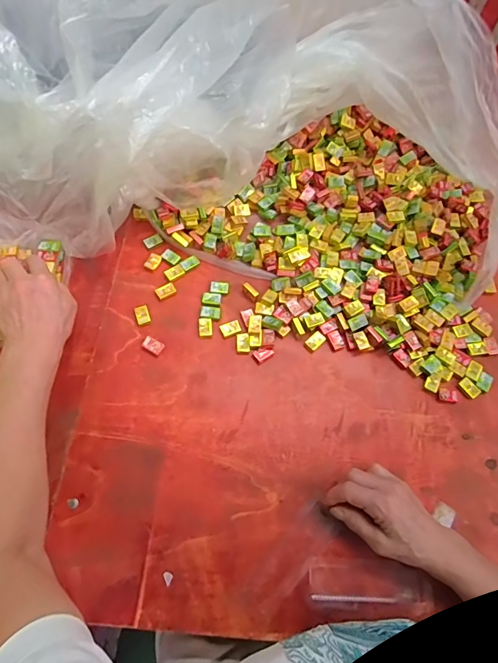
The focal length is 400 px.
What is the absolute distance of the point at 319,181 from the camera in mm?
608

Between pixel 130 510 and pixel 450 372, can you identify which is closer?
pixel 130 510

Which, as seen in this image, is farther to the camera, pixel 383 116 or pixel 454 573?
pixel 383 116

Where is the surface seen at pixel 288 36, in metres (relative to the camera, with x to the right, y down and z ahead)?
(0.055, -0.419, 0.561)

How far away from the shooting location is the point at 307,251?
57.2 cm

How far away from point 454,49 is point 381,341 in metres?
0.374

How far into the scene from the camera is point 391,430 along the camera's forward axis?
49.8 centimetres

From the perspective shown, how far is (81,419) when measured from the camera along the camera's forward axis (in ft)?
1.559

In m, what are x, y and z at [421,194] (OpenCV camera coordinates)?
(0.266, -0.212, 0.610)

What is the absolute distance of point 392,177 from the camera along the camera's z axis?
0.633 meters

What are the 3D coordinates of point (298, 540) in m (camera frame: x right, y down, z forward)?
(0.056, 0.235, 0.444)

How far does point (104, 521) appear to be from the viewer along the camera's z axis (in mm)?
437

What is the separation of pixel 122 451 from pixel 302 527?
0.226 m

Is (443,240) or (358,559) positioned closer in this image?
(358,559)

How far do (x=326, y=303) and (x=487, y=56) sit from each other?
1.113ft

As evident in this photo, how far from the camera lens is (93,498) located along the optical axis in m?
0.445

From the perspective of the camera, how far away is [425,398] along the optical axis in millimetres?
516

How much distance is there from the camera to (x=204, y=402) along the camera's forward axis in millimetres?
494

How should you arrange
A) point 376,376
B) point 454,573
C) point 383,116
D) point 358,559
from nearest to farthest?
1. point 454,573
2. point 358,559
3. point 376,376
4. point 383,116

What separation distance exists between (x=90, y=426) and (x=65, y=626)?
0.239m

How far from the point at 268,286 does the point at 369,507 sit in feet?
0.990

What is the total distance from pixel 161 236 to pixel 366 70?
1.182ft

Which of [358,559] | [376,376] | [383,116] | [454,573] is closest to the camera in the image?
[454,573]
